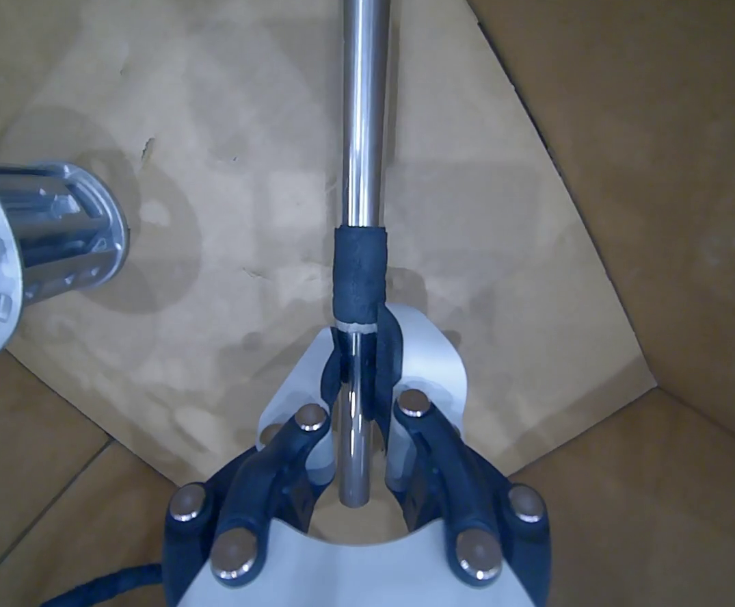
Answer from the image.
Estimate how far from the lens the spot at pixel (x=163, y=499) is. [millimeters] Answer: 153 mm.
i need the depth for the spot at pixel (x=510, y=463)
[millimeters] Answer: 160 mm.
From this vantage point, how far off is the spot at pixel (x=551, y=5) (millimeters)? Answer: 76 mm.
Depth estimate for the spot at pixel (x=251, y=51), please. [millimeters] Answer: 102 mm.
At what distance from the camera does the spot at pixel (x=311, y=324) appear (millimeters)? Answer: 131 mm.
I'm checking: the spot at pixel (x=348, y=161) further than 200 mm from the camera? Answer: No.
If I'm looking through this camera, how far away is the spot at pixel (x=526, y=440) (millimeters)? Answer: 156 mm.
